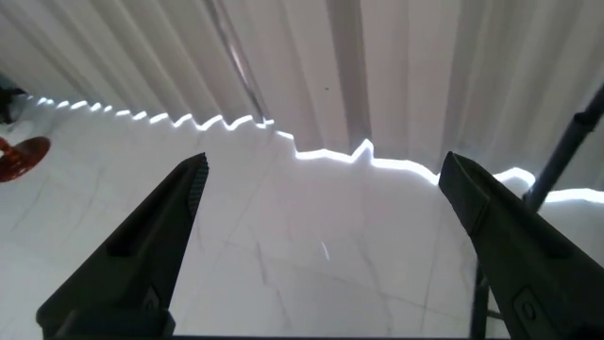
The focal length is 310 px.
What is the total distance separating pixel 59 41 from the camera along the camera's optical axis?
1.537 m

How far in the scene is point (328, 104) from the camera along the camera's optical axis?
1.153 meters

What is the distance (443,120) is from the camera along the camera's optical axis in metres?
1.018

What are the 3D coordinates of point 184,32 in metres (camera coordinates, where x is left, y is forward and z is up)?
(0.489, 1.274, 0.592)

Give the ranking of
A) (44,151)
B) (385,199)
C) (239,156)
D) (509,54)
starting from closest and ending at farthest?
(509,54), (385,199), (239,156), (44,151)

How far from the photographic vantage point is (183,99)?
5.161ft

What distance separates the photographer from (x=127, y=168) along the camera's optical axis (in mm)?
1605

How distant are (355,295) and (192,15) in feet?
3.995

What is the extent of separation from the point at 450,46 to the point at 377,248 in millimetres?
690

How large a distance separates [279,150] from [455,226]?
2.623ft

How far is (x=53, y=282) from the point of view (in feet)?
4.354

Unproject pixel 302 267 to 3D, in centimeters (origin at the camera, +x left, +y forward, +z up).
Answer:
(-0.5, 113.3, -34.6)

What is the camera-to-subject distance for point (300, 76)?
1.107 m

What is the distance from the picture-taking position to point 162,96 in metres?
1.634

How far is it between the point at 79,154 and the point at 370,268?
1.735 metres

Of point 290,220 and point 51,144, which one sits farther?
point 51,144

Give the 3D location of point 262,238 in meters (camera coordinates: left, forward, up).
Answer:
(0.153, 1.231, -0.259)

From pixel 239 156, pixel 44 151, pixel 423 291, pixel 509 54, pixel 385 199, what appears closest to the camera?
pixel 509 54

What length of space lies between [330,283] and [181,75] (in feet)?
3.835

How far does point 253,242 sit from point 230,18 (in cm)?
83.2

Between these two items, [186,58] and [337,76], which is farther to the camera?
[186,58]

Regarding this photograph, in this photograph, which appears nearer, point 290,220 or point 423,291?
point 423,291

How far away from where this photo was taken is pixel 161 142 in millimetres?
1664
